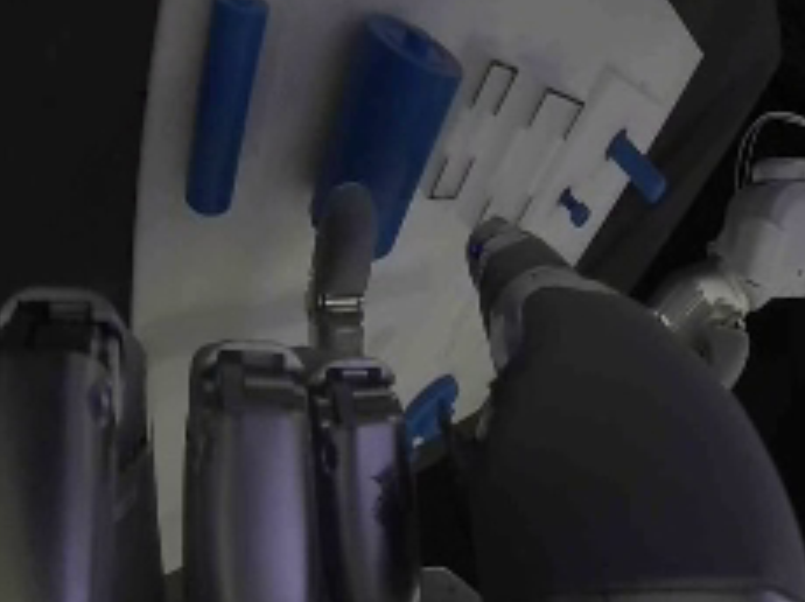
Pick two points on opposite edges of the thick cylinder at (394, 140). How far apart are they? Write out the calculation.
True size ≈ 3.1 cm
Edges: (332, 115), (429, 154)
Apparent size = √((429 - 332)² + (154 - 115)²) = 105 px
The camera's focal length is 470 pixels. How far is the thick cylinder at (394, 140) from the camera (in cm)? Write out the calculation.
Distance = focal length × true size / apparent size = 470 × 3.1 / 105 = 13.9 cm
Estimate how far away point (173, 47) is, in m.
0.10
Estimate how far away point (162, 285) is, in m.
0.15
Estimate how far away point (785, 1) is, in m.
0.96
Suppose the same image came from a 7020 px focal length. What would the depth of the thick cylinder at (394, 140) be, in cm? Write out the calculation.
Distance = focal length × true size / apparent size = 7020 × 3.1 / 105 = 207.3 cm
